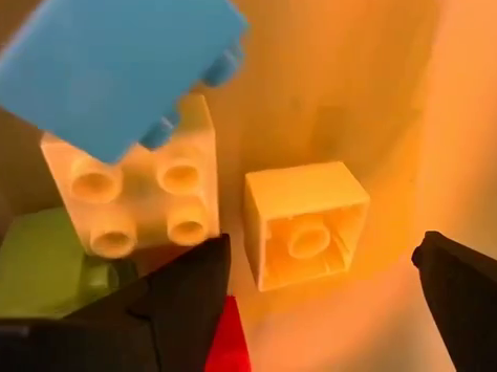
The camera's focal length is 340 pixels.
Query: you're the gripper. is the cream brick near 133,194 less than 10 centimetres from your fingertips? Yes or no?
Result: Yes.
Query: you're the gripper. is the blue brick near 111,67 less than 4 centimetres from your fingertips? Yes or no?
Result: No.
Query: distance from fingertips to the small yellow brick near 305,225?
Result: Approx. 0.6 inches.
